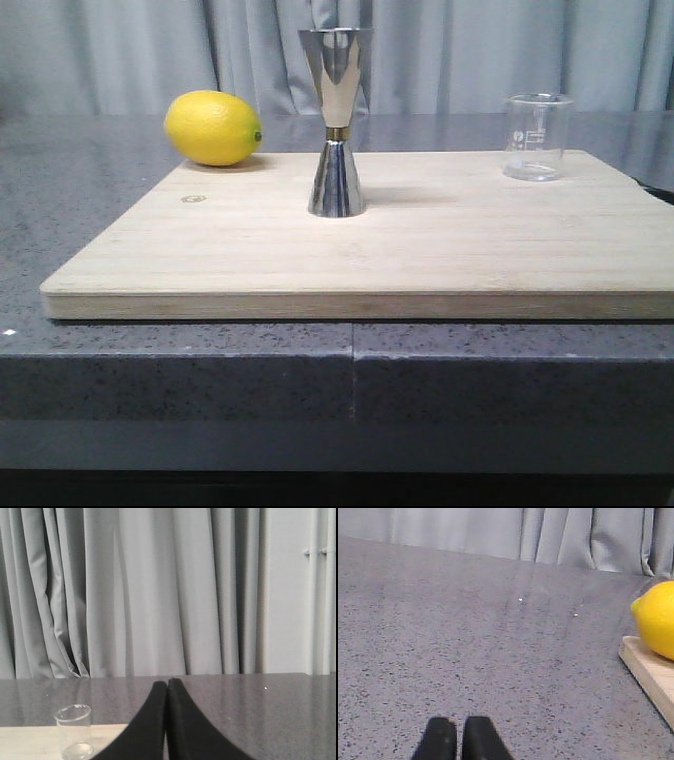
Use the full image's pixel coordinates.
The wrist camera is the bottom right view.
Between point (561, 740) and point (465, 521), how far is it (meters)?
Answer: 0.500 meters
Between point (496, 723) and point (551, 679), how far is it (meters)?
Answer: 0.088 meters
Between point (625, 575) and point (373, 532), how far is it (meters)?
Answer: 0.382 meters
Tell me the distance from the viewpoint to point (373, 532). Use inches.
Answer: About 29.4 inches.
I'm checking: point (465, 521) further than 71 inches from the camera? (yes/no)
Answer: no
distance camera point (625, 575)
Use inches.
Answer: It's 30.6 inches away.
